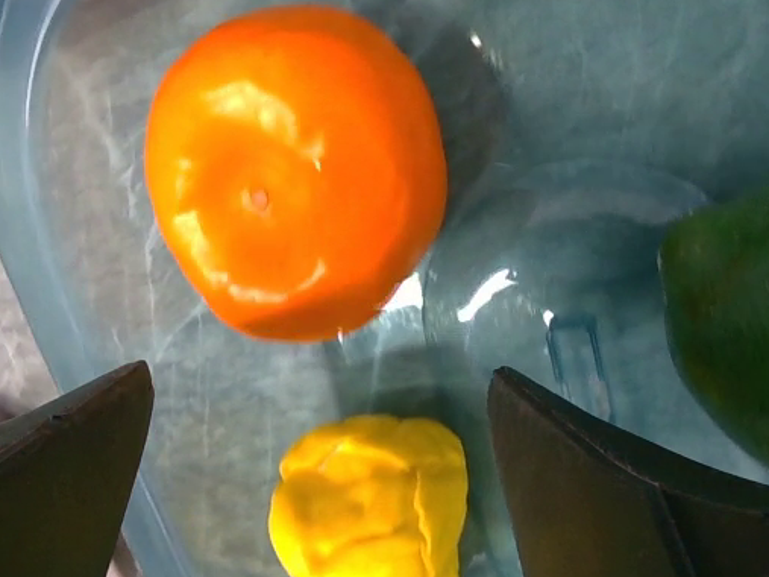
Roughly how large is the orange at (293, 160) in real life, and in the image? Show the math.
Physical size ~ 7.9 cm
Endpoints: (256, 11), (337, 335)
Apparent size = sqrt((337 - 256)**2 + (335 - 11)**2) = 334 px
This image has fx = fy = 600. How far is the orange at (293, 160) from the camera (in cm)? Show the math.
Depth = focal length * physical size / apparent size = 600 * 7.9 / 334 = 14.2 cm
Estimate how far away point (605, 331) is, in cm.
17.3
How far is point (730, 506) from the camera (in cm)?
6.3
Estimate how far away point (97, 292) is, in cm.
27.1
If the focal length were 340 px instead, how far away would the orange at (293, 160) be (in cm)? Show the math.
Depth = focal length * physical size / apparent size = 340 * 7.9 / 334 = 8.0 cm
